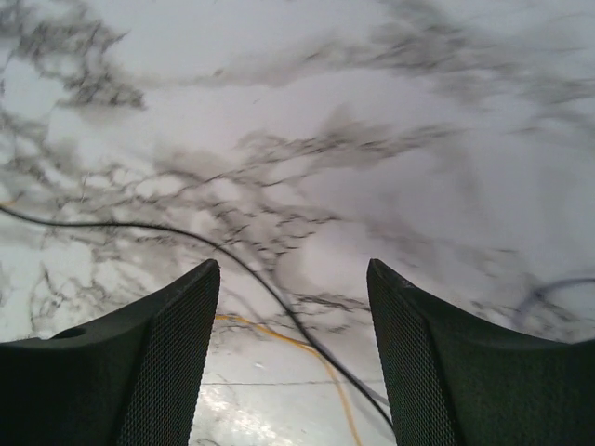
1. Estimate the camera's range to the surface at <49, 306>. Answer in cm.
25.1 cm
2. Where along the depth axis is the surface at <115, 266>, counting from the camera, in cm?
24.3 cm
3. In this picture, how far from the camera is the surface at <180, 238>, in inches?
9.2 in
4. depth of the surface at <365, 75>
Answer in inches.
8.6 in
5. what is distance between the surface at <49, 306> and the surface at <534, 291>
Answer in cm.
30.5 cm
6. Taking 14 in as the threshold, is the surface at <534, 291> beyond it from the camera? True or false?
false
